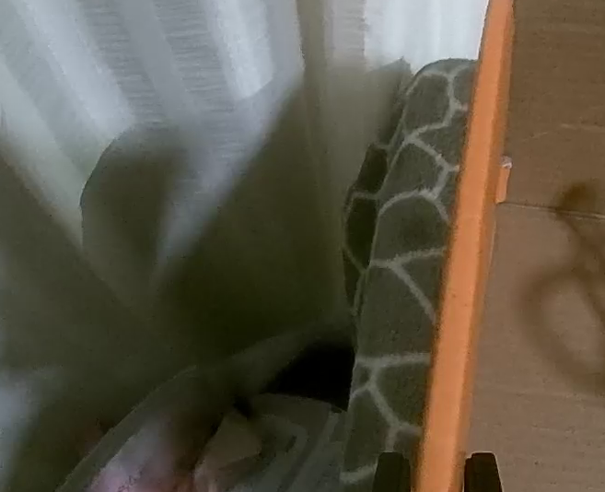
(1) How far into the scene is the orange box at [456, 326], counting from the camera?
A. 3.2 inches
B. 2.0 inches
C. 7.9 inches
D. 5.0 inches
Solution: A
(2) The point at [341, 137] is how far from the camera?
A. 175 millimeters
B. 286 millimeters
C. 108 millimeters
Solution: B
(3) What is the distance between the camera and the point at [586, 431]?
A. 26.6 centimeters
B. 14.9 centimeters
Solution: B
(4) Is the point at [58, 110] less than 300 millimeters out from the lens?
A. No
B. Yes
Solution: B
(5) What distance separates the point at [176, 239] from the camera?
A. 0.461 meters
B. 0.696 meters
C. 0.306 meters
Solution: C
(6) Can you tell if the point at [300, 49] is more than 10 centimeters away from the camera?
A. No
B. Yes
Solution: B
